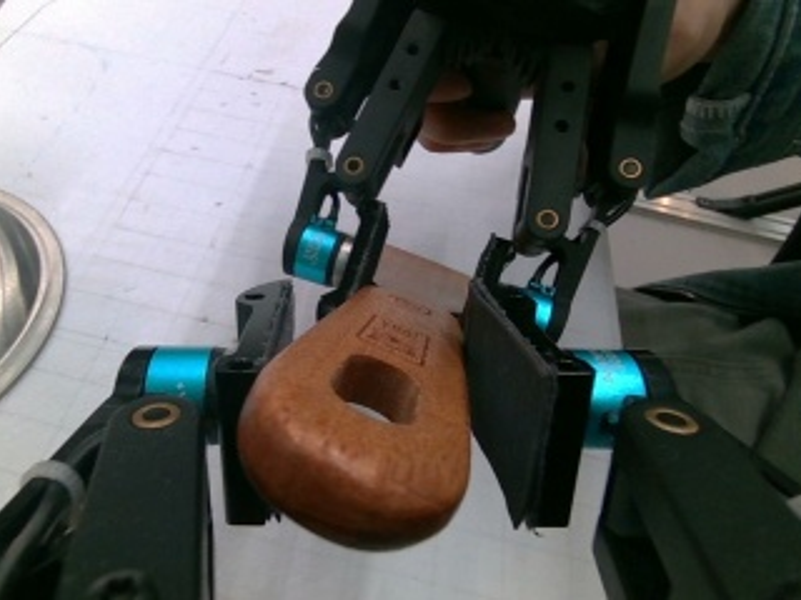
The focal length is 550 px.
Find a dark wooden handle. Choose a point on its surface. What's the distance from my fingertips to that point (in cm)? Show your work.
Where the fingertips would meet: pixel (374, 335), depth ≈ 11.4 cm
Dark wooden handle: pixel (356, 443), depth ≈ 6.1 cm
Ahead = object depth - fingertip depth = 6.1 - 11.4 = -5.3 cm
Right of the fingertips ≈ -0.6 cm
Down from the fingertips ≈ 0.9 cm
Total distance = √(ahead² + right² + down²) = √((-5.3)² + (-0.6)² + 0.9²) = 5.4 cm
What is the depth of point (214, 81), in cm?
33.3
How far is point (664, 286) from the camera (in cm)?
38.9
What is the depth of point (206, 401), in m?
0.080
